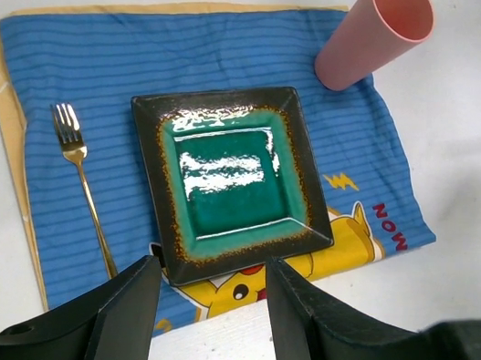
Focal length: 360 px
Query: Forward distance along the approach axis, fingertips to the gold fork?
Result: about 23 cm
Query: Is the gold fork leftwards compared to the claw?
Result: yes
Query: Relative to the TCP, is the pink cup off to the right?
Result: yes
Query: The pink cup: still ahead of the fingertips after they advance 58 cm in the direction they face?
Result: no
